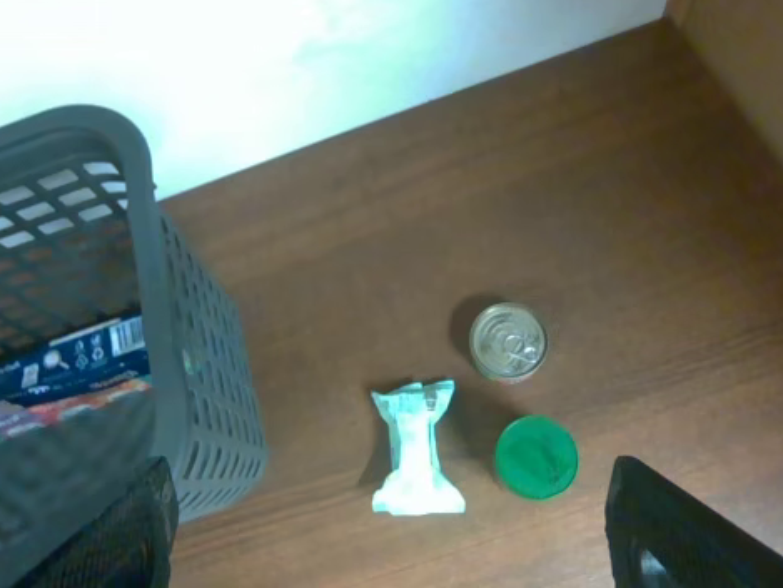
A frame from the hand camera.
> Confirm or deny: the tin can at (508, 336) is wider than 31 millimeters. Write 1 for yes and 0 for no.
1
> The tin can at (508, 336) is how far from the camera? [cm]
52.9 centimeters
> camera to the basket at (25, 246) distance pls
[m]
0.464 meters
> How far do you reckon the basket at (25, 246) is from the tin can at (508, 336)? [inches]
17.4 inches
